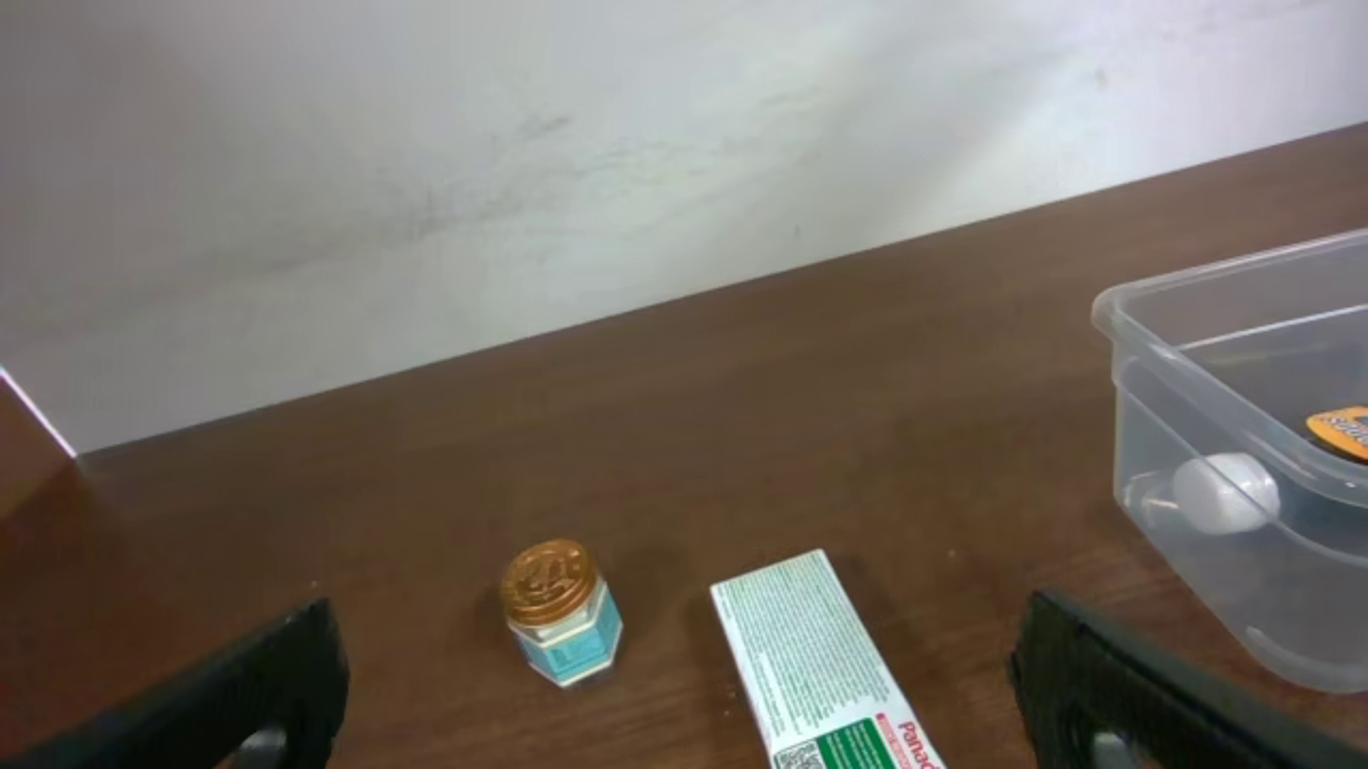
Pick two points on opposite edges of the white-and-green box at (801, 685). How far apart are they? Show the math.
True size ≈ 4.8 cm
Edge pixels: (751, 704), (882, 657)
Size in the image = √((882 − 751)² + (704 − 657)²) = 139 px
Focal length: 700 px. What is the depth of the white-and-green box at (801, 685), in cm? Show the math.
Depth = focal length × true size ÷ size in the image = 700 × 4.8 ÷ 139 = 24.2 cm
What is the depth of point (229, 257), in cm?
56.7
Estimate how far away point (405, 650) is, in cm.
33.9
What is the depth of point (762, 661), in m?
0.249
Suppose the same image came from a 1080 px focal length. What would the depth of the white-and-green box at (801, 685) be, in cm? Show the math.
Depth = focal length × true size ÷ size in the image = 1080 × 4.8 ÷ 139 = 37.3 cm
